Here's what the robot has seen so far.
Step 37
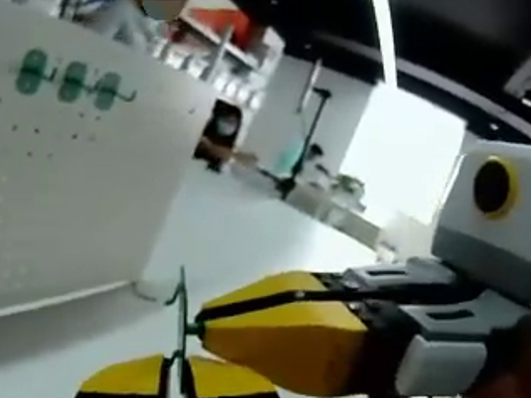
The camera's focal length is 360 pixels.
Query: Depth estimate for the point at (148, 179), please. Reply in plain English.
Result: Looking through the camera, the point at (148, 179) is about 50 cm away.
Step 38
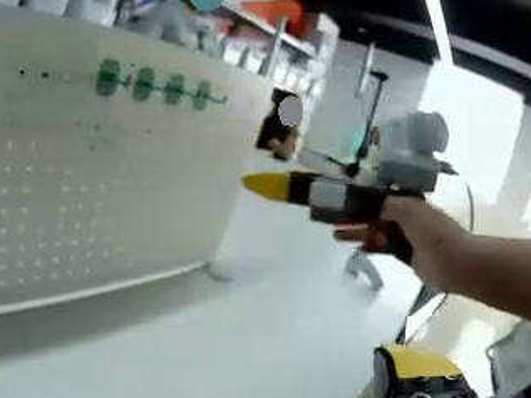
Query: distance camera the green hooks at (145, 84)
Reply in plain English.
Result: The camera is separated from the green hooks at (145, 84) by 40 cm.
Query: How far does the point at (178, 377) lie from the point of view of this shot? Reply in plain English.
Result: As far as I can tell, the point at (178, 377) is 40 cm from the camera.
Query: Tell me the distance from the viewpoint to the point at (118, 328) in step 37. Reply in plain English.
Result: The depth of the point at (118, 328) in step 37 is 47 cm.
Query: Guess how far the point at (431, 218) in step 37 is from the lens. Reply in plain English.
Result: From the lens, the point at (431, 218) in step 37 is about 510 cm away.
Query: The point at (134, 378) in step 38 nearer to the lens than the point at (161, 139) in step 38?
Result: yep
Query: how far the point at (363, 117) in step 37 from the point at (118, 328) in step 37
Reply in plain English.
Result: Between the point at (363, 117) in step 37 and the point at (118, 328) in step 37, the distance is 549 cm.
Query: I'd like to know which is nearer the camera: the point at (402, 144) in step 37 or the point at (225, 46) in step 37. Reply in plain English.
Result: Of the point at (402, 144) in step 37 and the point at (225, 46) in step 37, the shallower in depth is the point at (225, 46) in step 37.
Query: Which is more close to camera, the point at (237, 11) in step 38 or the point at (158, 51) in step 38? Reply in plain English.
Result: Of the point at (237, 11) in step 38 and the point at (158, 51) in step 38, the one in front from the camera's view is the point at (158, 51) in step 38.
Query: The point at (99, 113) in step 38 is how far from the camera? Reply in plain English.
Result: The range from the camera to the point at (99, 113) in step 38 is 36 cm.
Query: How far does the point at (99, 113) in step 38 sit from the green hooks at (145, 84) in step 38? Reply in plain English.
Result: The direct distance between the green hooks at (145, 84) in step 38 and the point at (99, 113) in step 38 works out to 7 cm.
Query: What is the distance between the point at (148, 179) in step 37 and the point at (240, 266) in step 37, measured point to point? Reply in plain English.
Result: From the point at (148, 179) in step 37 to the point at (240, 266) in step 37 it is 46 cm.
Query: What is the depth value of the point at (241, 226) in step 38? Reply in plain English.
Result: Relative to the camera, the point at (241, 226) in step 38 sits at a depth of 94 cm.
